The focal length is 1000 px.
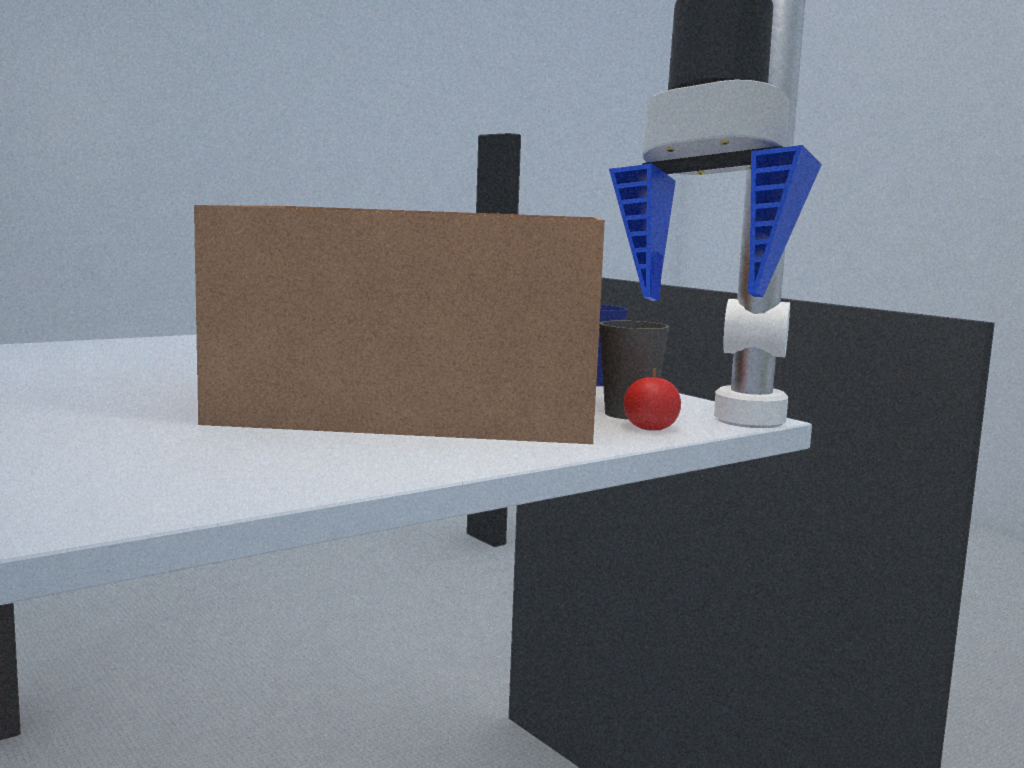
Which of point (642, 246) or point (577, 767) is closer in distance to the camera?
point (642, 246)

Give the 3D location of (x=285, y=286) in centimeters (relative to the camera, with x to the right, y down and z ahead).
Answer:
(-22.3, -9.6, 98.1)

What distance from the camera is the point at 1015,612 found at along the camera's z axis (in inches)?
117.54

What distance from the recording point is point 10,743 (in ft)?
6.839

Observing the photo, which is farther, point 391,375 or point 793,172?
point 391,375

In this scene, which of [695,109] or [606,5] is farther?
[606,5]

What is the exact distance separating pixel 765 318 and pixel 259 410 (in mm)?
543

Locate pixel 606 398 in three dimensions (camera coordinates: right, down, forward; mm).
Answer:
(107, 16, 1126)

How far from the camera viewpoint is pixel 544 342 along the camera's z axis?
97.5 cm

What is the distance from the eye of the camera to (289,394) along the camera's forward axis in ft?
3.280

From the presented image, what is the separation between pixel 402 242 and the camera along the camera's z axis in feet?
3.171

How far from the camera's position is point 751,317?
1.084 meters

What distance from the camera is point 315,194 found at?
4.321 metres

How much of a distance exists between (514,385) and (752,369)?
11.23 inches

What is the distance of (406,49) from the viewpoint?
440.3 cm

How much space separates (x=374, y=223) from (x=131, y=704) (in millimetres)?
1730

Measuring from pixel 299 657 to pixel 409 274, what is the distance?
1.799m

